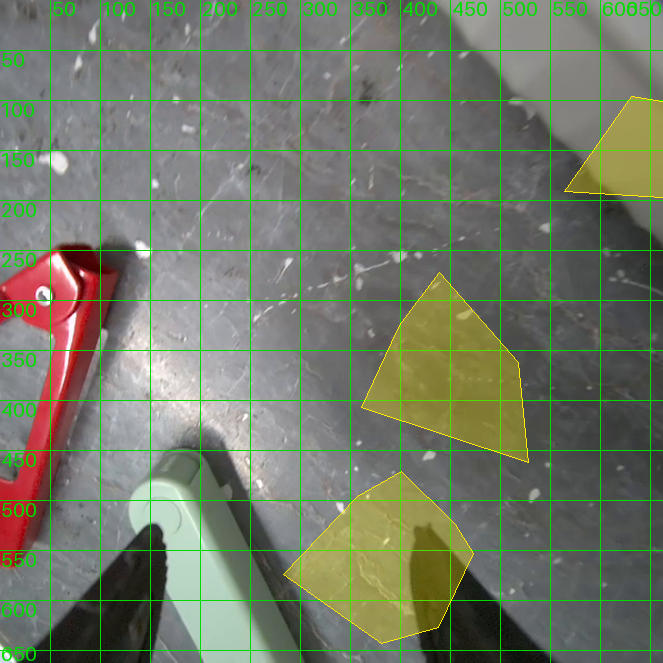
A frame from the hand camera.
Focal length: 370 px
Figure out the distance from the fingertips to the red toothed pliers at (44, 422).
Roughly 12.6 centimeters.
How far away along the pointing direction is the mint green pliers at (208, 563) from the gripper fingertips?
The mint green pliers at (208, 563): 3.6 centimeters.
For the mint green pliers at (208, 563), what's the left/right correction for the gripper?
Something like 3.7 centimeters left.
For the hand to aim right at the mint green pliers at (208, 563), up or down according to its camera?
Down, in the camera frame.
